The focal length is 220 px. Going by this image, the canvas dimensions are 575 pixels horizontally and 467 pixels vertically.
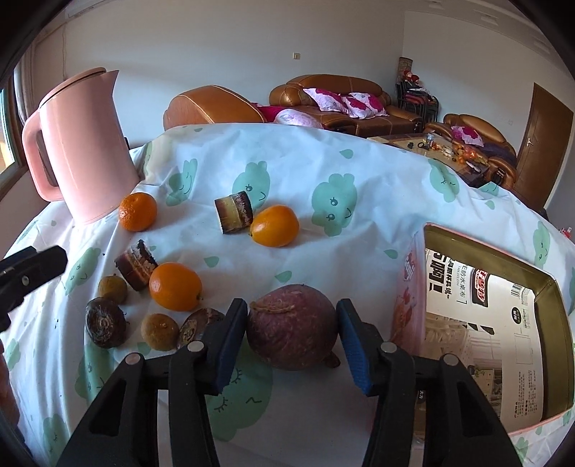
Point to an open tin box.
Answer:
[539, 287]

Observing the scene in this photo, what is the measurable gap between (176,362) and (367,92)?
135.42 inches

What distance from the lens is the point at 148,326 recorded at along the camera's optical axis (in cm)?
11.2

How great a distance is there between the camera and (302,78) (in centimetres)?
201.5

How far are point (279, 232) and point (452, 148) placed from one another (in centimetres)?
212.3

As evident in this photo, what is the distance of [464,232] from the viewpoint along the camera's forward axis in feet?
0.540

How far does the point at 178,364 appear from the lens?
0.061m

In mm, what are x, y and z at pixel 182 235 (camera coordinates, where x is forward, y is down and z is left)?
(200, -12, 107)

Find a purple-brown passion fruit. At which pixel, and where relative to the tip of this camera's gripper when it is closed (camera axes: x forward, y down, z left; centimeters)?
(291, 328), offset (-3.7, -0.1, 0.1)

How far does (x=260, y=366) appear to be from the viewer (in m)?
0.118

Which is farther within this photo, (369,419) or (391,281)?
(391,281)

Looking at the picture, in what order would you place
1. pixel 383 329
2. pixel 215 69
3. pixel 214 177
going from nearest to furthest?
pixel 383 329 < pixel 214 177 < pixel 215 69

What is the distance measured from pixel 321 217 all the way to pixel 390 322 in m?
0.115

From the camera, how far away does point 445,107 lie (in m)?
2.564

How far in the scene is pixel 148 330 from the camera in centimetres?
11.0

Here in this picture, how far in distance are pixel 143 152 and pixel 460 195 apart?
1.465 feet

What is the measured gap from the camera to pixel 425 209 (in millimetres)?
184

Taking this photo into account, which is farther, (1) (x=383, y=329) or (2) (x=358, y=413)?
(1) (x=383, y=329)

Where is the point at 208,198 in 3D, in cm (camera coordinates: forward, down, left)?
(23.9, -5.6, 9.3)
